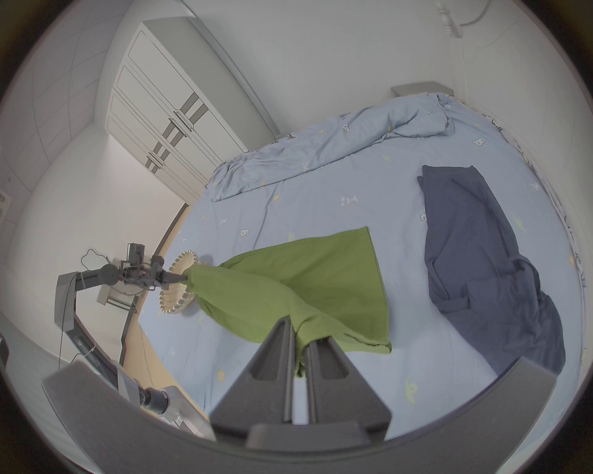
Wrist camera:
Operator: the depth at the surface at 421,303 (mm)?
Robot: Roughly 233mm from the viewpoint.
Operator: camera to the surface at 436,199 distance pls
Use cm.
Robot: Roughly 30.7cm.
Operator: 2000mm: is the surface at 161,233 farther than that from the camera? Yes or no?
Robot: Yes.
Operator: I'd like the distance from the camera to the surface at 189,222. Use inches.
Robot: Around 42.0in.
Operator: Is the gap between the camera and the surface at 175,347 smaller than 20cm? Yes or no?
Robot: No.
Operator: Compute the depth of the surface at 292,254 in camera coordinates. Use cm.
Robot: That's 43.4cm.
